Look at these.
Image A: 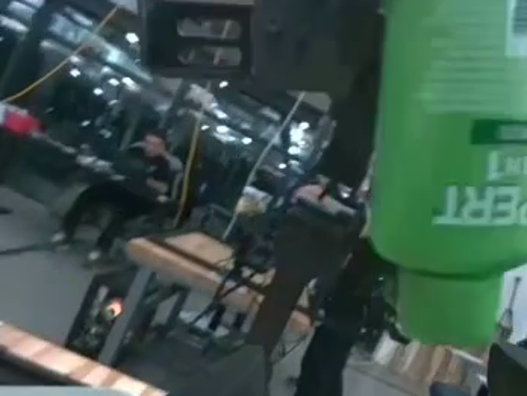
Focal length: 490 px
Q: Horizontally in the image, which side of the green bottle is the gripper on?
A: left
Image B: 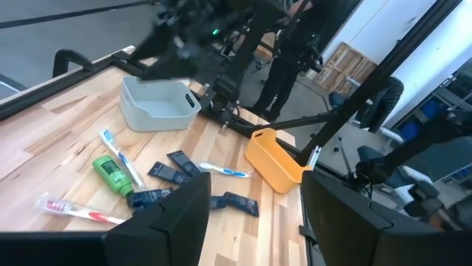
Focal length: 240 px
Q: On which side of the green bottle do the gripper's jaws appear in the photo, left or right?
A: right
